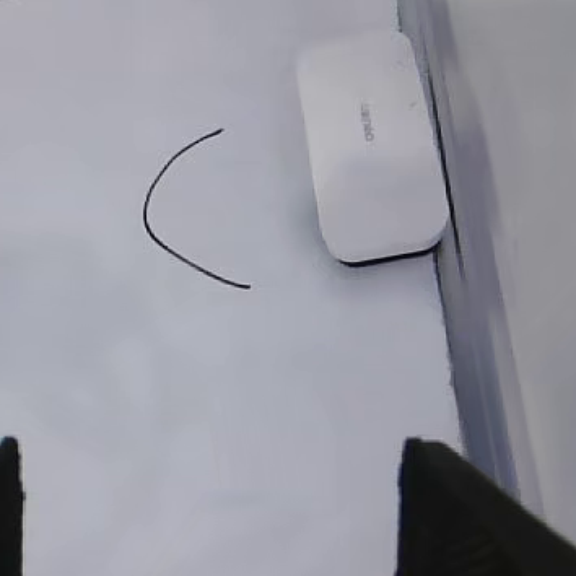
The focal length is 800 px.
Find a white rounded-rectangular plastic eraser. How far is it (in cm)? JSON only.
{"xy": [379, 187], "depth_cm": 39.0}
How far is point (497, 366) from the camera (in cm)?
38.3
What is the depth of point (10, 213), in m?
0.47
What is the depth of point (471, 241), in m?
0.41
